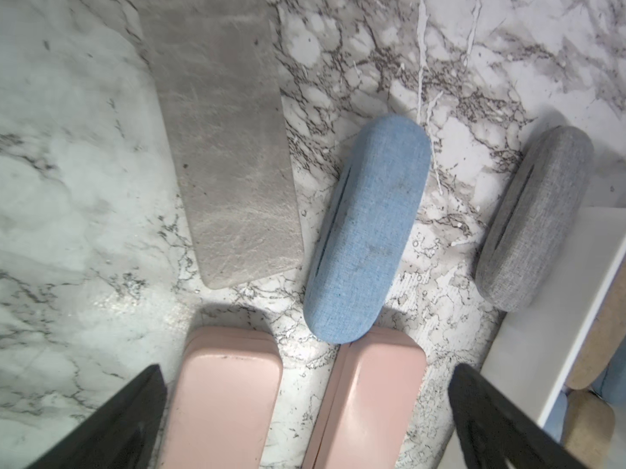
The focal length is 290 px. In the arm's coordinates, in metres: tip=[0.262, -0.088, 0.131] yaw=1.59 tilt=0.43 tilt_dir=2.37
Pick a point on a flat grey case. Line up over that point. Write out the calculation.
Flat grey case: pixel (224, 131)
Where the gripper would land: (255, 277)
Error right in the picture ~ -0.014 m
Error up in the picture ~ 0.081 m
Picture right, in the arm's axes = (cos(yaw), sin(yaw)) = (cos(1.59), sin(1.59)) = (-0.019, 1.000)
Picture up, in the arm's axes = (-sin(yaw), cos(yaw)) = (-1.000, -0.019)
Move = error right * picture right + error up * picture up = -0.014 * (-0.019, 1.000) + 0.081 * (-1.000, -0.019) = (-0.081, -0.016) m
Target = tip + move = (0.262, -0.088) + (-0.081, -0.016) = (0.181, -0.104) m
Distance to move = sqrt((-0.081)**2 + (-0.016)**2) = 0.083 m
Lined up to begin with (within 0.02 m)? 0.083 >= 0.02, so no
